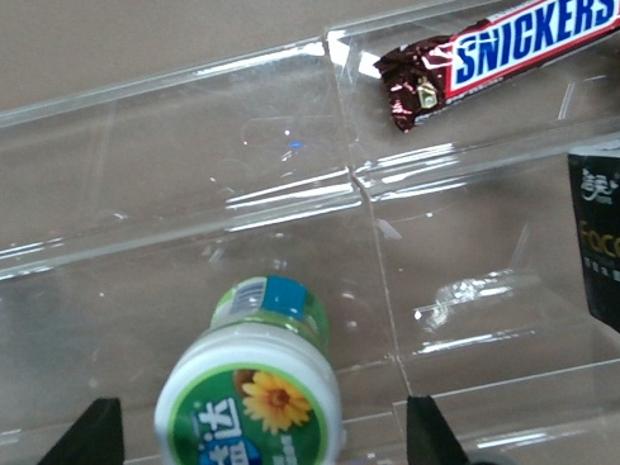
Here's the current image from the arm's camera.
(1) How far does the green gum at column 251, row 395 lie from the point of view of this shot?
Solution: Roughly 5.3 inches from the viewpoint.
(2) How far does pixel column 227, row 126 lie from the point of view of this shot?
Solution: Roughly 11.4 inches from the viewpoint.
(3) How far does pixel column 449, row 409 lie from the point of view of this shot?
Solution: Roughly 12.4 inches from the viewpoint.
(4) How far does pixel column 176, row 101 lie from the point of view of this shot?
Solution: Roughly 11.3 inches from the viewpoint.
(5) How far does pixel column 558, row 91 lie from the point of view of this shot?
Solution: Roughly 11.2 inches from the viewpoint.
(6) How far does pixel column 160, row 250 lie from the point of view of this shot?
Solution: Roughly 11.9 inches from the viewpoint.
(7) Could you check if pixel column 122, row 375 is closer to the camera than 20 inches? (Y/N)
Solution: Y
